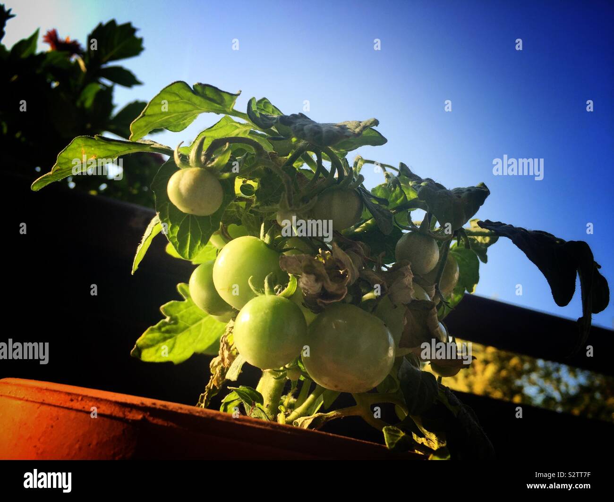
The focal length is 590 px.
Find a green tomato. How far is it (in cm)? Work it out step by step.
Position in the image: (348, 350)
Edges: (310, 325), (387, 373)
Apparent size = √((387 − 310)² + (373 − 325)²) = 91 px
True size ≈ 3.3 cm
Depth = focal length × true size ÷ apparent size = 590 × 3.3 ÷ 91 = 21.4 cm
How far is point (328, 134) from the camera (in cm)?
21.5
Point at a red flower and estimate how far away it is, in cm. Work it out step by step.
Position in the image: (61, 43)
Edges: (43, 35), (82, 51)
Apparent size = √((82 − 43)² + (51 − 35)²) = 42 px
True size ≈ 5.1 cm
Depth = focal length × true size ÷ apparent size = 590 × 5.1 ÷ 42 = 71.6 cm
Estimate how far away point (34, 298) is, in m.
0.458
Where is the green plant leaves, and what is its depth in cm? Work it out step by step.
Position in the image: (92, 156)
Edges: (32, 183), (167, 146)
Apparent size = √((167 − 32)² + (183 − 146)²) = 140 px
True size ≈ 6.0 cm
Depth = focal length × true size ÷ apparent size = 590 × 6.0 ÷ 140 = 25.3 cm
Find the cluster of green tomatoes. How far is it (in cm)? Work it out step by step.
Position in the image: (285, 312)
Edges: (170, 199), (442, 369)
Apparent size = √((442 − 170)² + (369 − 199)²) = 321 px
True size ≈ 12.1 cm
Depth = focal length × true size ÷ apparent size = 590 × 12.1 ÷ 321 = 22.2 cm
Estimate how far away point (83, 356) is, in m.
0.455
